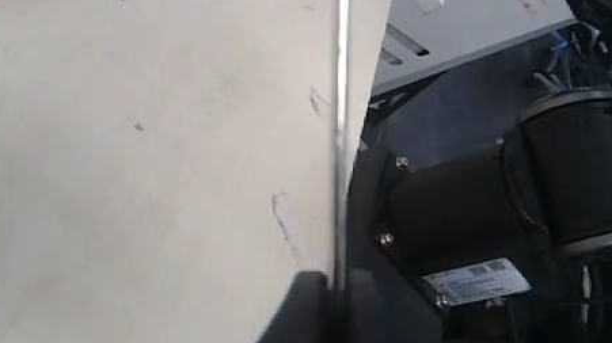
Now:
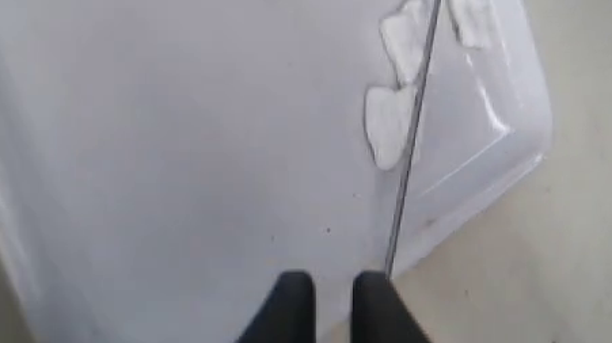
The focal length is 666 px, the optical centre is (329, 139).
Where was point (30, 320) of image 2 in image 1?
out of view
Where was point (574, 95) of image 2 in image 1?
out of view
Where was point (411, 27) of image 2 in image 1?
out of view
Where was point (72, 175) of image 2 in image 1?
out of view
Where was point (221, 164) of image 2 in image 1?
out of view
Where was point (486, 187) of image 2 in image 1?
out of view
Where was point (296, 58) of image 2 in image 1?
out of view
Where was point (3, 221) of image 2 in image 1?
out of view
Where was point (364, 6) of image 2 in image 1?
out of view
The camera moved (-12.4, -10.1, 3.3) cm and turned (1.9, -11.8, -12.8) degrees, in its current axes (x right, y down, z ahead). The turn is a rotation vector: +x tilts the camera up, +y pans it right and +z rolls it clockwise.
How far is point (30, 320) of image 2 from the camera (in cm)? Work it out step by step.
Same point in image 1: out of view, so can't triangulate
Depth by eye ≈ 13.5 cm
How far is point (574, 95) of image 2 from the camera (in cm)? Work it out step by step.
Same point in image 1: out of view, so can't triangulate
Depth by eye ≈ 37.0 cm
